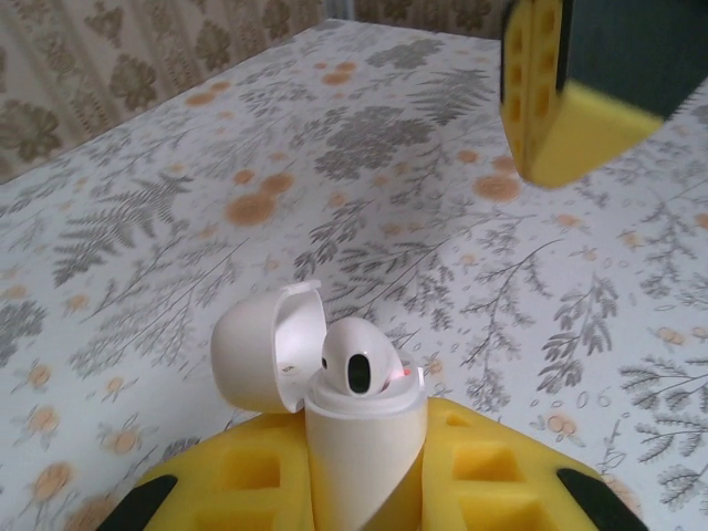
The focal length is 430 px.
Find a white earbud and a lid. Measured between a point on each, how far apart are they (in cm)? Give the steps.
White earbud: pixel (360, 358), depth: about 6.7 cm
Lid: pixel (267, 342), depth: about 6.6 cm
Difference across the image: about 1.5 cm
Depth difference = 6.7 - 6.6 = 0.1 cm
Total distance = sqrt(difference across the image^2 + depth difference^2) = sqrt(1.5^2 + 0.1^2) = 1.5 cm
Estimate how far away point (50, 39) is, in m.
0.475
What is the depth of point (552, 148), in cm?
14.3
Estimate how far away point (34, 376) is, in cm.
27.9
